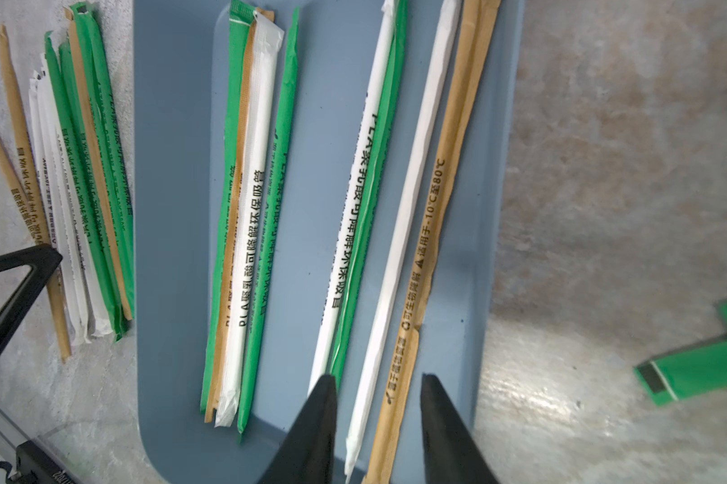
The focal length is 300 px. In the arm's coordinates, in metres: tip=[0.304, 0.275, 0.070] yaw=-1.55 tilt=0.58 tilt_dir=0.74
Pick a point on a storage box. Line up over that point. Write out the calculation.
Storage box: pixel (176, 182)
Going straight down, the gripper lands at: (432, 329)
Gap right in the image ≈ -0.149 m
Gap up in the image ≈ 0.066 m
Image right, in the arm's axes = (cos(yaw), sin(yaw)) = (cos(-1.55), sin(-1.55)) = (0.021, -1.000)
Image up, in the arm's axes = (-sin(yaw), cos(yaw)) = (1.000, 0.021)
Move = gap right × image right + gap up × image up = -0.149 × (0.021, -1.000) + 0.066 × (1.000, 0.021) = (0.063, 0.150) m
New position = tip + move = (0.304, 0.275) + (0.063, 0.150) = (0.367, 0.425) m
Length of the move = √(0.063² + 0.150²) = 0.163 m
Lined up before moving (within 0.02 m)? 0.163 ≥ 0.02, so no
